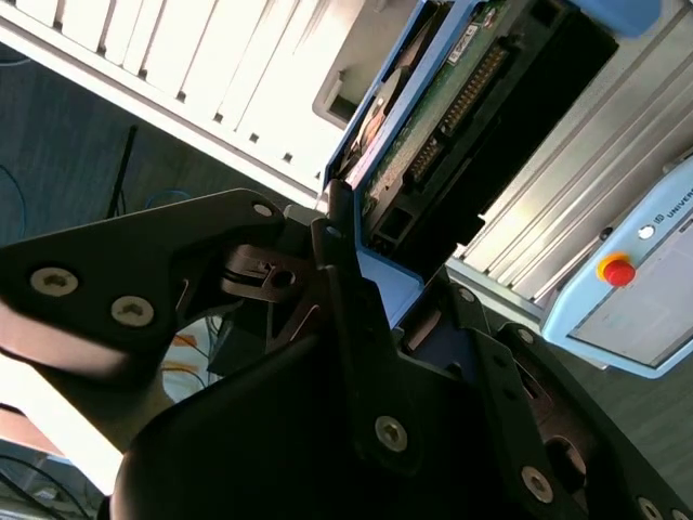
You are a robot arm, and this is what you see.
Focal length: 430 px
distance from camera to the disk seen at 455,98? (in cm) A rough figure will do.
12

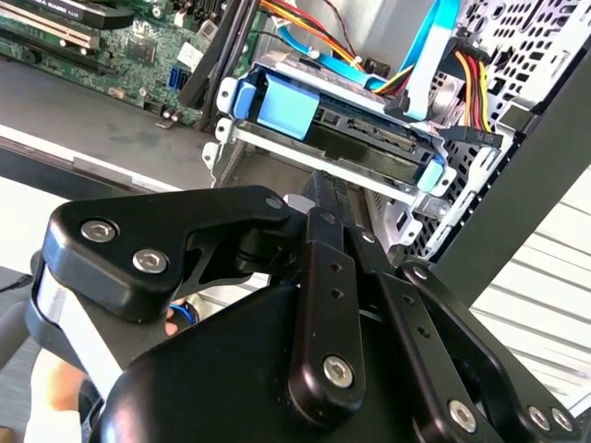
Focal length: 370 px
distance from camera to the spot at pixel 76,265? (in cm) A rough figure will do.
7

